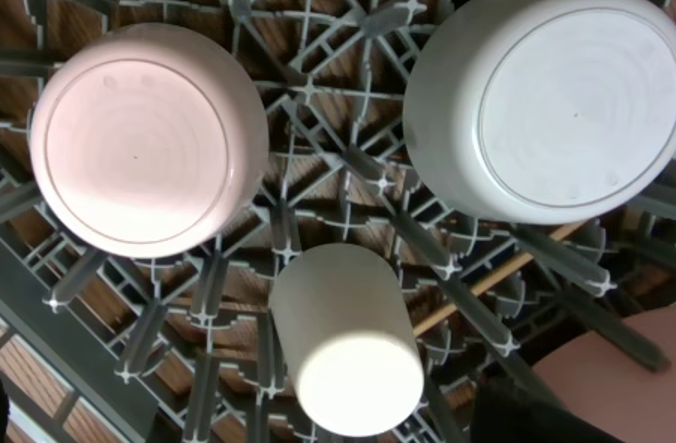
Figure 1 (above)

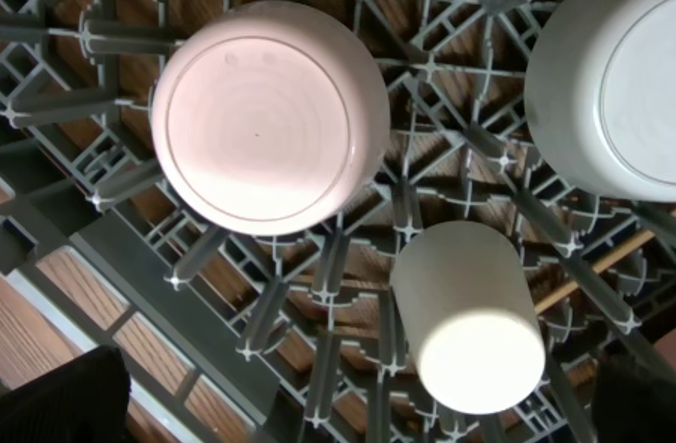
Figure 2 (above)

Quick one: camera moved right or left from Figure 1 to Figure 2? Left
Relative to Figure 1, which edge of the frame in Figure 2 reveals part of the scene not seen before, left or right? Left
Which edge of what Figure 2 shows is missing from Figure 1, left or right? Left
